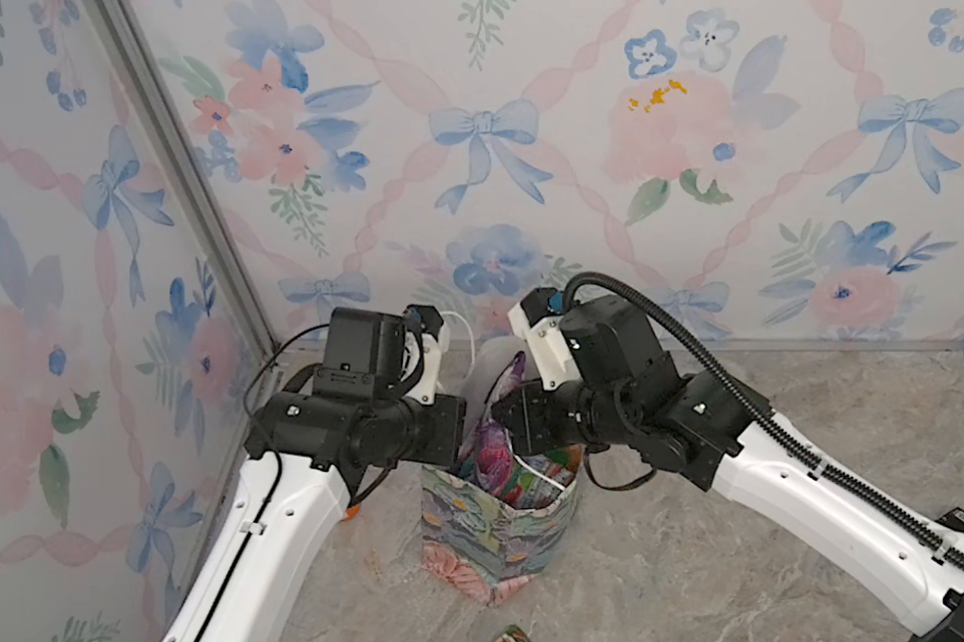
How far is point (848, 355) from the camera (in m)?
1.233
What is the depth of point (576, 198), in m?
1.066
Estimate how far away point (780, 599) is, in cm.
95.5
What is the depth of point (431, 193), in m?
1.059
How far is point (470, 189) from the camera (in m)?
1.056
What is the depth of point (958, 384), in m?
1.191
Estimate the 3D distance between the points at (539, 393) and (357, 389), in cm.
16.2
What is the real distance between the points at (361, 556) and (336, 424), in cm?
50.7
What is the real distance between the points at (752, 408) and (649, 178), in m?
0.587
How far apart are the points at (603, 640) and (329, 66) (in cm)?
78.0
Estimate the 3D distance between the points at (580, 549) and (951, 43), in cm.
77.6
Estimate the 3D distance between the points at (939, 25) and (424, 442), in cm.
77.6
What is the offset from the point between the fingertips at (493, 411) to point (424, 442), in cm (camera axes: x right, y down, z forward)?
-5.5, 3.0, -7.1
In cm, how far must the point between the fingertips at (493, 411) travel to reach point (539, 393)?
10.5
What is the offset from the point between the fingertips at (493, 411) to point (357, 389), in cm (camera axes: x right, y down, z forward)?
-8.5, -1.4, -17.7
